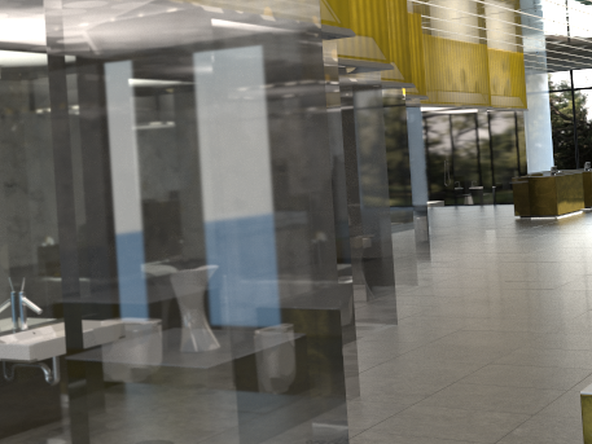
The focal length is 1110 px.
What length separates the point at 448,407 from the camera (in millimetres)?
11625

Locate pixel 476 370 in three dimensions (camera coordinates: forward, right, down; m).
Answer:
(13.49, 2.00, 1.70)

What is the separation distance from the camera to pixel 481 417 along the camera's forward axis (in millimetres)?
11151

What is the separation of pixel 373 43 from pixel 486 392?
20.5 feet

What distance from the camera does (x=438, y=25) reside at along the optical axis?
2983 cm

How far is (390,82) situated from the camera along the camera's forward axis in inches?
835

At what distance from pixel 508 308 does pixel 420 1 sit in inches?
356

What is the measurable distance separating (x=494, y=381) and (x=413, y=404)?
144cm

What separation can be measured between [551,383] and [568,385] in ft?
0.58

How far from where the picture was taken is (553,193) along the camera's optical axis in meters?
41.5

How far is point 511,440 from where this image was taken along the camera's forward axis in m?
10.2

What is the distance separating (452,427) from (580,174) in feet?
116

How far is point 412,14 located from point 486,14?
2.60 m

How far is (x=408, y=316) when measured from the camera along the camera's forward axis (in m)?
18.1

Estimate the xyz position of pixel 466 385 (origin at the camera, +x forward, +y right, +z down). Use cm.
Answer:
(1269, 179, 176)

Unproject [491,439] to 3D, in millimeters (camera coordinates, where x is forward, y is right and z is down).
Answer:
(10306, 1650, 1898)

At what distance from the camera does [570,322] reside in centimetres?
1686

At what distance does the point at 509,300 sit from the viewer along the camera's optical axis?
19529 millimetres
